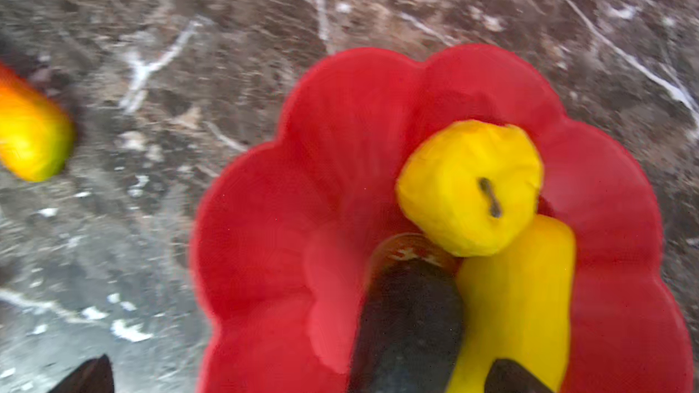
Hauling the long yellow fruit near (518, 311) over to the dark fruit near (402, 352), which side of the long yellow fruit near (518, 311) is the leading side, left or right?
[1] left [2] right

1

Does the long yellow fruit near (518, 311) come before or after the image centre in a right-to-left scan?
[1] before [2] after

1

